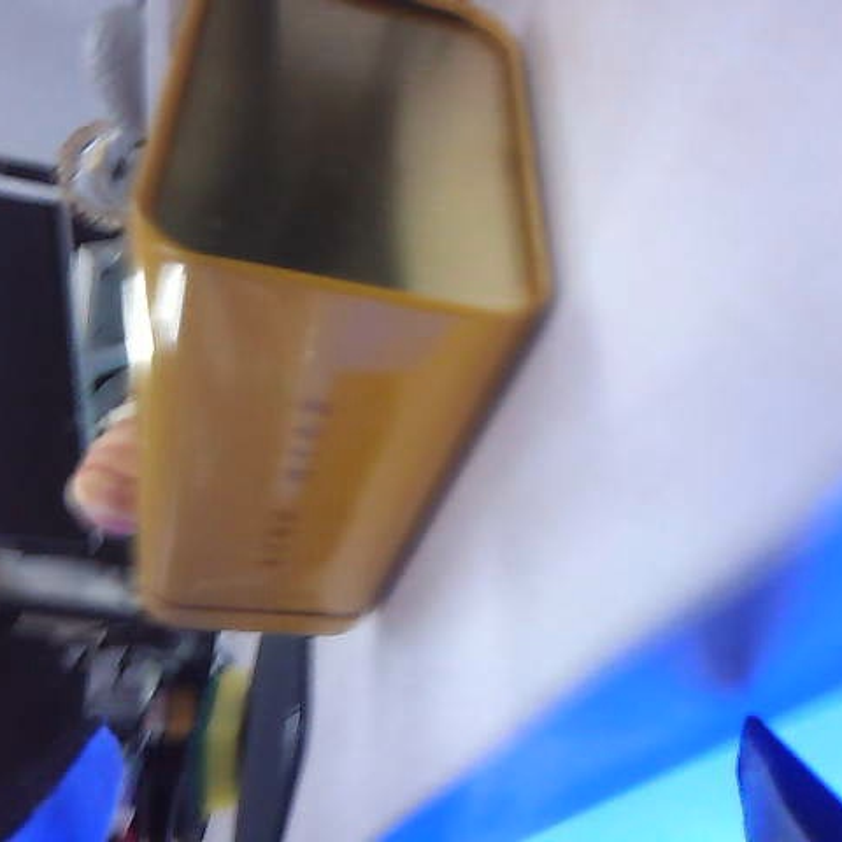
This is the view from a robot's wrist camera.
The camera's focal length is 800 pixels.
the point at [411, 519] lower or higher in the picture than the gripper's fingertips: Higher
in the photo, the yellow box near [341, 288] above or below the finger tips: Above
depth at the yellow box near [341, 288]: 4 in
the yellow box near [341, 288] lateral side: Left
